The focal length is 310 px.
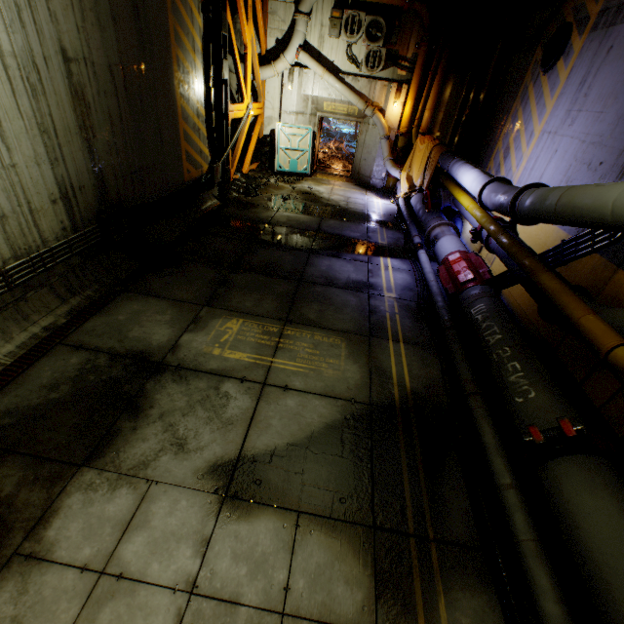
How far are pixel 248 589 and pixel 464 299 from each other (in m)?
5.44

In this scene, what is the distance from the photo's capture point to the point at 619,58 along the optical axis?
494cm

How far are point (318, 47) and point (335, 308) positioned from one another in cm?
1253

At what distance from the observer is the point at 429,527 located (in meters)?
3.12

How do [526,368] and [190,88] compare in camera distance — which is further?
[190,88]

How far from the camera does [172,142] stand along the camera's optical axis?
743 cm

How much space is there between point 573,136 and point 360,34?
10.0 meters

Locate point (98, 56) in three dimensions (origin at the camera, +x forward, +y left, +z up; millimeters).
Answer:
(4992, 3409, 4095)

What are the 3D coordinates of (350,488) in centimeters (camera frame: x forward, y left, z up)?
(333, -41, -189)

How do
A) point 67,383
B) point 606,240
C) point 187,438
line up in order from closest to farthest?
point 187,438 < point 67,383 < point 606,240

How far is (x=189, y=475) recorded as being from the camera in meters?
3.23

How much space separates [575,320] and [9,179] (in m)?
7.08

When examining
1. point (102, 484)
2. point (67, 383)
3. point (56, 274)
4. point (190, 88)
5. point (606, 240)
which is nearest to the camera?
point (102, 484)

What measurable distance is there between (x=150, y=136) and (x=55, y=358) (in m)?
4.95

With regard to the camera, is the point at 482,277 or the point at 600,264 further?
the point at 482,277

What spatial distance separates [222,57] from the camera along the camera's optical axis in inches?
359

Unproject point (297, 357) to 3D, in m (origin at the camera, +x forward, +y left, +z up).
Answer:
(4.85, 0.22, -0.70)

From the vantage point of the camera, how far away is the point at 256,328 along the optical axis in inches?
209

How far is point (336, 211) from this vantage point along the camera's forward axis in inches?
439

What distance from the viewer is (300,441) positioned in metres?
3.71

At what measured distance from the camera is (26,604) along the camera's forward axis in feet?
7.66

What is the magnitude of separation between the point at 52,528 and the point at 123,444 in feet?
2.77
